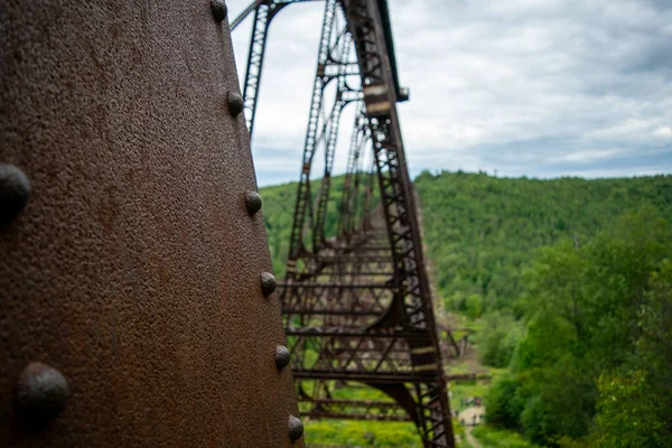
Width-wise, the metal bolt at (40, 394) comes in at thirty-six millimetres.
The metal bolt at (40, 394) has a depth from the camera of four hundred thirty-nine millimetres.
